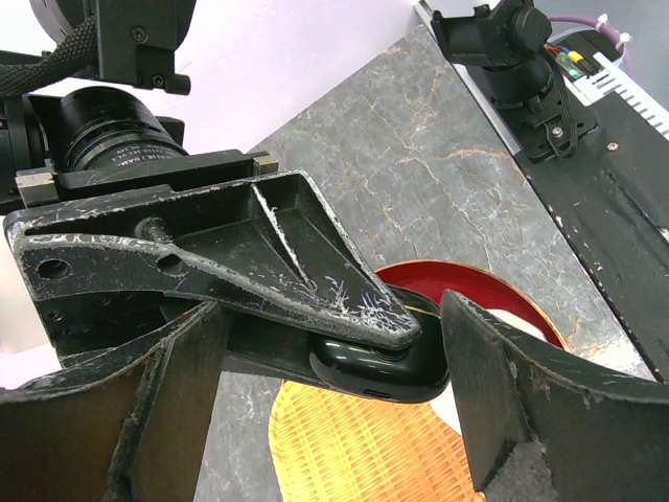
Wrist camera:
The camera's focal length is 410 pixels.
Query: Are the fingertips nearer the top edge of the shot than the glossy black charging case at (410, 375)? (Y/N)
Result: Y
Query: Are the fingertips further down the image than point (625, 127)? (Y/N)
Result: Y
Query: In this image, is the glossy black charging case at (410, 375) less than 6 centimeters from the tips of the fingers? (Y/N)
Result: Y
